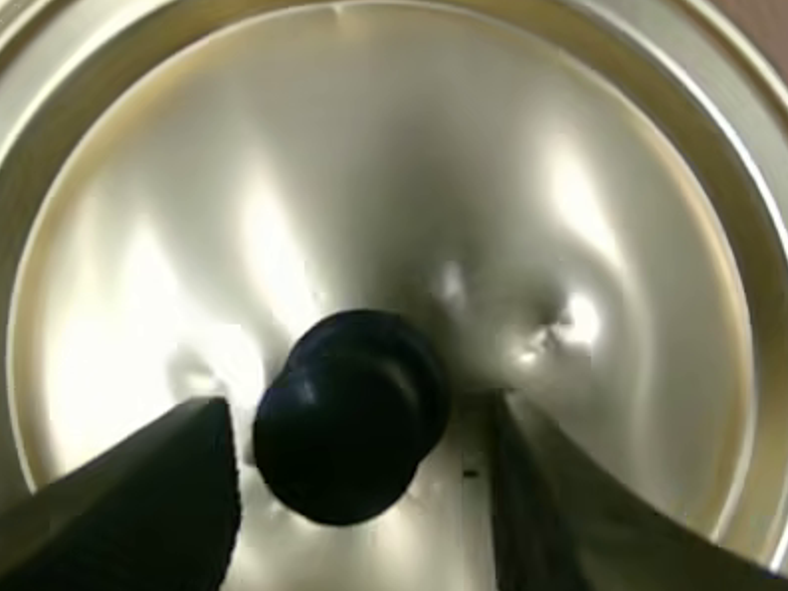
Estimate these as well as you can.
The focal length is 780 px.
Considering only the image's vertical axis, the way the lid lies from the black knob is up.
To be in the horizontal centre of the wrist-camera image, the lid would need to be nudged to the right.
